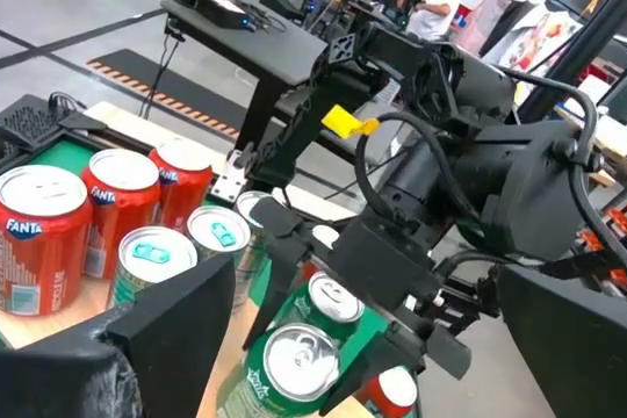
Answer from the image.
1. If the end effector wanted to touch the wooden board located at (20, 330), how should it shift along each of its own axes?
267 millimeters to the left, 140 millimeters down, 156 millimeters forward
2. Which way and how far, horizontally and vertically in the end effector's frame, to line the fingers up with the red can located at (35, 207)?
218 millimeters to the left, 30 millimeters down
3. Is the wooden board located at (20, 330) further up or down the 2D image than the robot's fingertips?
down
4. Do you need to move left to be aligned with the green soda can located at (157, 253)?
yes
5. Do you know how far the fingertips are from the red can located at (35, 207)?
about 266 millimeters
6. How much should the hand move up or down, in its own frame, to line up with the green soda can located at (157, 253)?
62 millimeters down
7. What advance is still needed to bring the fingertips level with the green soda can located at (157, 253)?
about 141 millimeters
